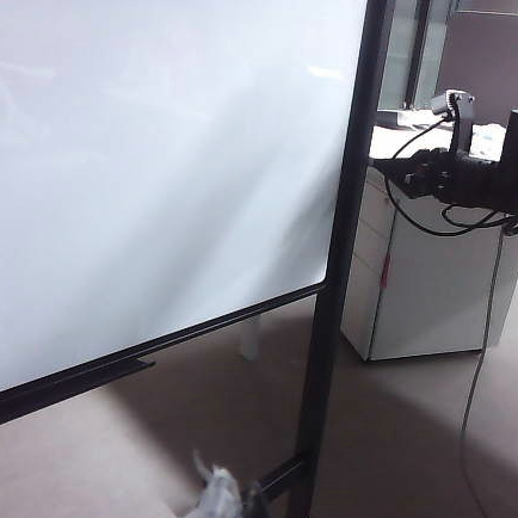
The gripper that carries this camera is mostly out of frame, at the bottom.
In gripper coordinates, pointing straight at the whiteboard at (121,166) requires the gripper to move down.
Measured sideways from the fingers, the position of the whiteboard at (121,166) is 5.7 inches left.
